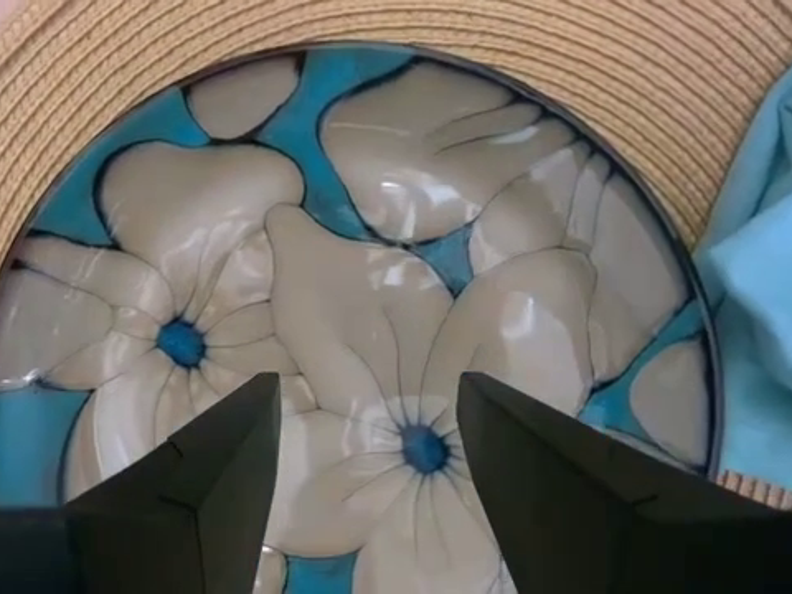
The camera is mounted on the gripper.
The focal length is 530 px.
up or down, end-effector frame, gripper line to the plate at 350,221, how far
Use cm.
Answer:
Looks like 2.1cm up.
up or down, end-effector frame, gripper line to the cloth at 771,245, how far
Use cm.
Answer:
Looks like 2.2cm up.
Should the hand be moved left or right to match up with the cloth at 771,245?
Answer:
I'm going with right.
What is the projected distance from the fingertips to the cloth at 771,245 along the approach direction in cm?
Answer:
It's 3.5cm.
